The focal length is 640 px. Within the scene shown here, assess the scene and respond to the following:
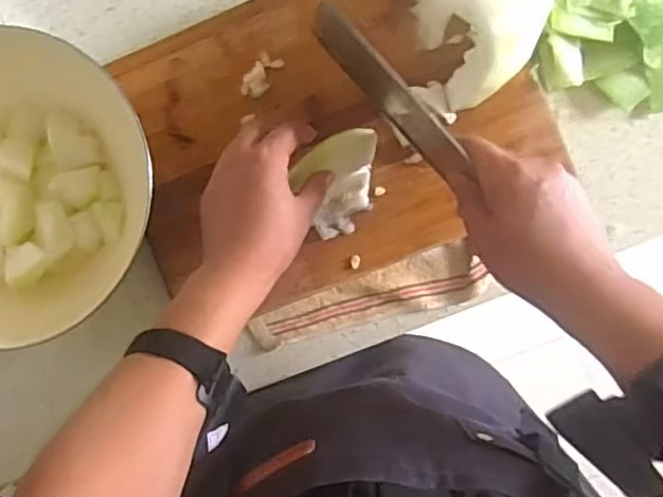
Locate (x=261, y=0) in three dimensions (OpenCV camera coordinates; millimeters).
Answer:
(-71, -231, 618)

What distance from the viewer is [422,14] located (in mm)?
618

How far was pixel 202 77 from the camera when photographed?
59.1 centimetres

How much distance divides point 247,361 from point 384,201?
7.75 inches

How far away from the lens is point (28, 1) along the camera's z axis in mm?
604

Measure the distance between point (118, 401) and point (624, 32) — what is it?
547mm

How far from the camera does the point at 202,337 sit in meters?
0.41

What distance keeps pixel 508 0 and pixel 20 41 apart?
373 millimetres

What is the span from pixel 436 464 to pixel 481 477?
2.4 centimetres

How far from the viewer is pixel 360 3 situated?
2.054ft

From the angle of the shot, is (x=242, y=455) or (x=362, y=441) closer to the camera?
(x=362, y=441)

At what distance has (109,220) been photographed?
0.59 m

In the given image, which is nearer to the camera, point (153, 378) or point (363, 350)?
point (153, 378)

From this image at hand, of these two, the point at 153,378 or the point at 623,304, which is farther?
the point at 623,304

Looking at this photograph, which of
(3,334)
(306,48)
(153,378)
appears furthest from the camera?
(306,48)

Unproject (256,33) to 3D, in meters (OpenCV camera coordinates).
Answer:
(-0.074, -0.200, 0.611)

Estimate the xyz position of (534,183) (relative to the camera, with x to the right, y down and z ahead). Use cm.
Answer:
(12.6, -4.1, 47.4)

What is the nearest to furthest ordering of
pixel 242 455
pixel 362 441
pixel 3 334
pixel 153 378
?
1. pixel 153 378
2. pixel 362 441
3. pixel 242 455
4. pixel 3 334

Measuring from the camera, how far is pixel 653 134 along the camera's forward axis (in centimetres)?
67.4

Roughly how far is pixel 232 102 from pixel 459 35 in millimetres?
206

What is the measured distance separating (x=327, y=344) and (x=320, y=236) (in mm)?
107

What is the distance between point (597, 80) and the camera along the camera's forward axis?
66.0 cm

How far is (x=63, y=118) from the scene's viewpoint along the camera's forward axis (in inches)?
22.25
